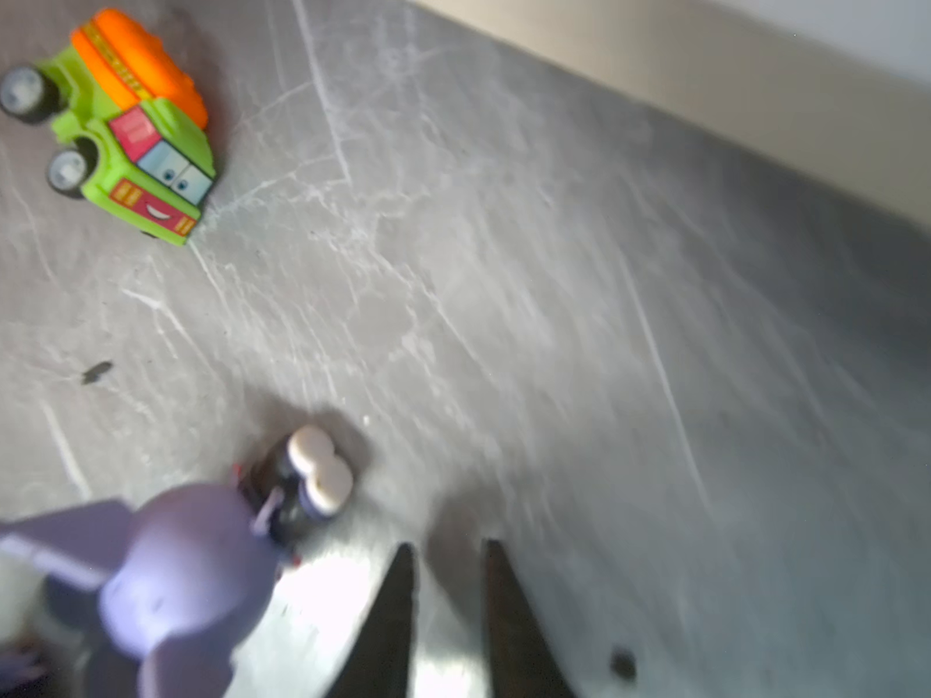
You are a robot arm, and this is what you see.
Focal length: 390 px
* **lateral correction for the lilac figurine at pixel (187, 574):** left
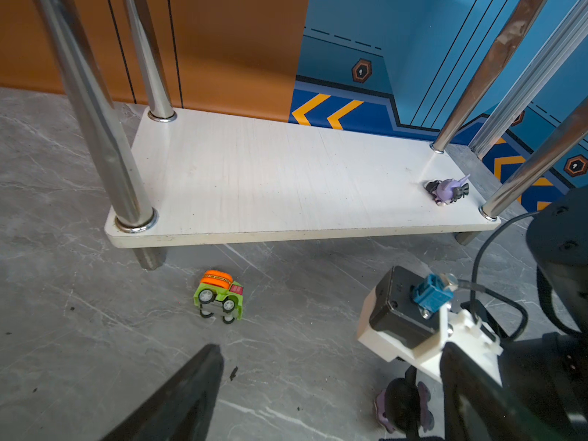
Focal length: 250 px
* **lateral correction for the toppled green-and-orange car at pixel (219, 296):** left
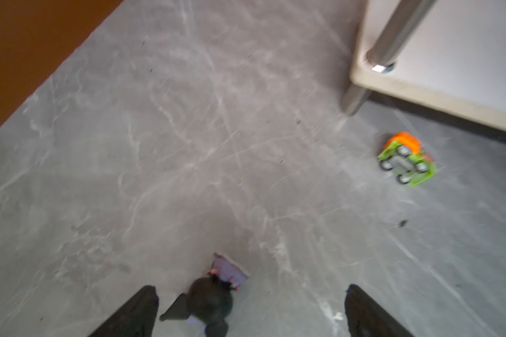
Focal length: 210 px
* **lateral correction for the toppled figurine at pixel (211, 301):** left
